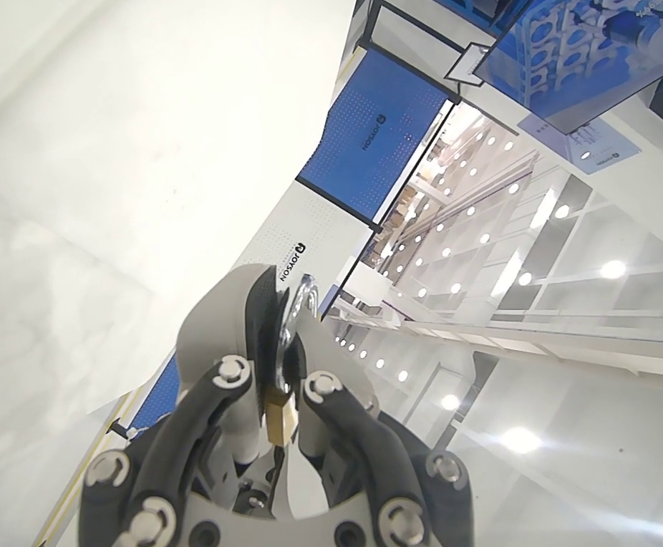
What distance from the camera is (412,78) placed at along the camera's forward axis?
11.321 ft

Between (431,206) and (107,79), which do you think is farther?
(431,206)

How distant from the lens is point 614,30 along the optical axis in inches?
67.93

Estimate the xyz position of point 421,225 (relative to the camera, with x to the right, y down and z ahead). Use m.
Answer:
(2.216, -1.190, 8.994)

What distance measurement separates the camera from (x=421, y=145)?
3.418 metres

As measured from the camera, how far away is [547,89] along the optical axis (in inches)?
91.89

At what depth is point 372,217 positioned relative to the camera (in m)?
3.308

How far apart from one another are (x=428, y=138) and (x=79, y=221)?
3.631m

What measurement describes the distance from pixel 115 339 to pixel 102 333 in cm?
4.2

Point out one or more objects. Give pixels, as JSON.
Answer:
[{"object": "silver shackle", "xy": [302, 300]}]

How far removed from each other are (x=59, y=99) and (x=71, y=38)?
0.025 m

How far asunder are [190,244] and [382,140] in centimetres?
328.5

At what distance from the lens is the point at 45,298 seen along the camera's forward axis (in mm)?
194

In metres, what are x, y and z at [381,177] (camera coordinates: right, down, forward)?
(0.462, -0.885, 3.345)

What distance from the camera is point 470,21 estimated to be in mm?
2789

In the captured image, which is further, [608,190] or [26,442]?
[608,190]

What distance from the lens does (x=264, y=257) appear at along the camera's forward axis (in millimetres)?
3155
